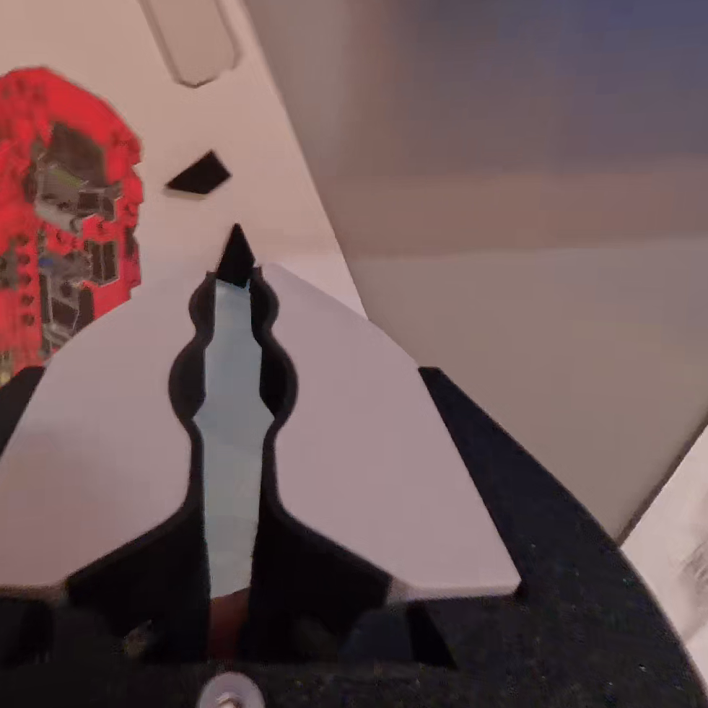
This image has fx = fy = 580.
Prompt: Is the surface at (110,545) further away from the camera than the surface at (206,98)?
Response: no

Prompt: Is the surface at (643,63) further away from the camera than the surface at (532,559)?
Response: yes

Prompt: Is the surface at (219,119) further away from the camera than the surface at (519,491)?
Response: yes

